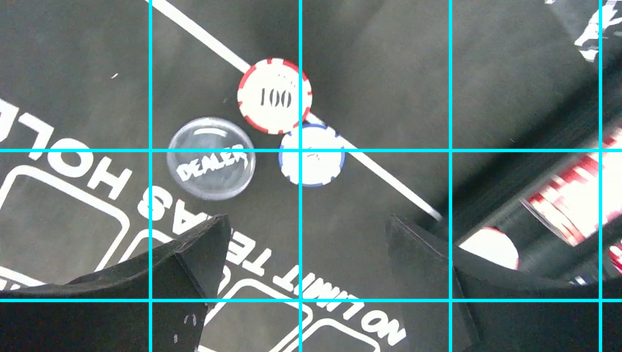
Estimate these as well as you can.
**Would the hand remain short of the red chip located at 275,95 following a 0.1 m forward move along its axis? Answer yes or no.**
no

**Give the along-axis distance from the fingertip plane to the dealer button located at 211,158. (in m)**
0.049 m

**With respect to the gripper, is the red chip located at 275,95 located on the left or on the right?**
left

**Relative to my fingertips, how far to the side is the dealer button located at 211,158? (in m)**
left by 0.056 m

